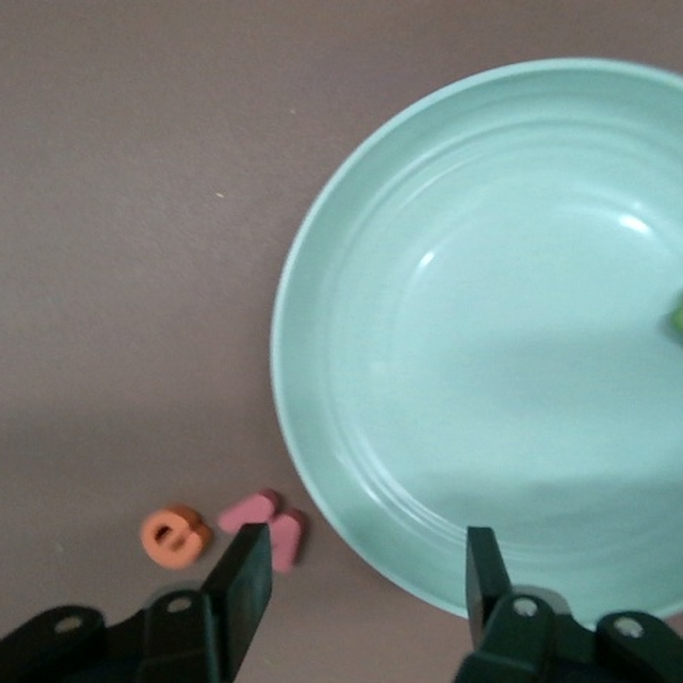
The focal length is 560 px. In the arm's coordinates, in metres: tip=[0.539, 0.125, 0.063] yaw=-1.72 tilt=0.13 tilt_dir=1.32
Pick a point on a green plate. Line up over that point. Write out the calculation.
Green plate: at (483, 366)
Spot straight below the gripper: (397, 486)
Error right in the image ~ 0.033 m
Error up in the image ~ 0.047 m
Image right, in the arm's axes = (cos(yaw), sin(yaw)) = (cos(-1.72), sin(-1.72)) = (-0.149, -0.989)
Image up, in the arm's axes = (-sin(yaw), cos(yaw)) = (0.989, -0.149)
Move = error right * image right + error up * image up = 0.033 * (-0.149, -0.989) + 0.047 * (0.989, -0.149) = (0.042, -0.040) m
Target = tip + move = (0.539, 0.125) + (0.042, -0.040) = (0.581, 0.085) m
Distance to move = sqrt(0.042**2 + (-0.040)**2) = 0.058 m
Lined up before the move (within 0.02 m)? 0.058 >= 0.02, so no
